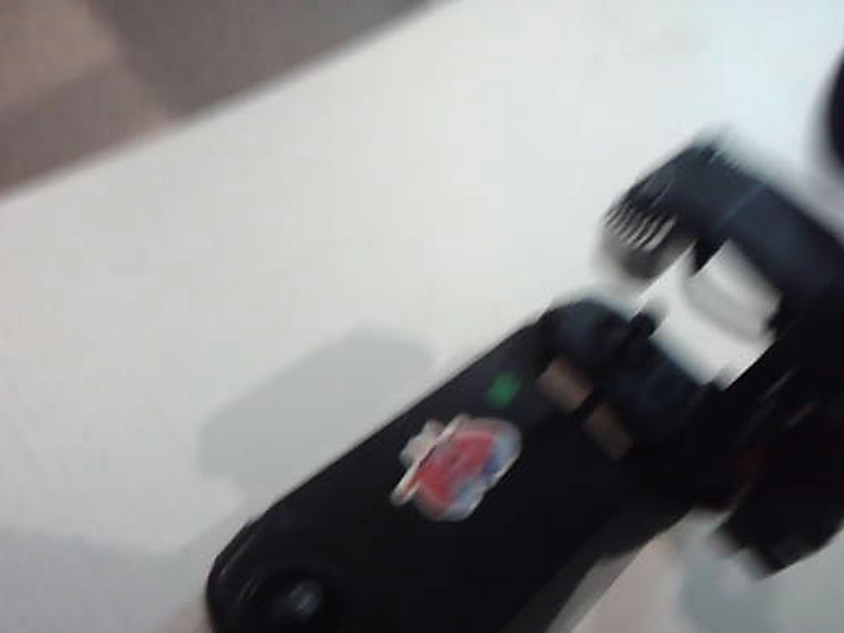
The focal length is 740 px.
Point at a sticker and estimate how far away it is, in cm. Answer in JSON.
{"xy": [453, 462], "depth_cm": 26.7}
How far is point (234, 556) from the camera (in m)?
0.23
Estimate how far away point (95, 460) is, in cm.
26.0
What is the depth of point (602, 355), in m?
0.29
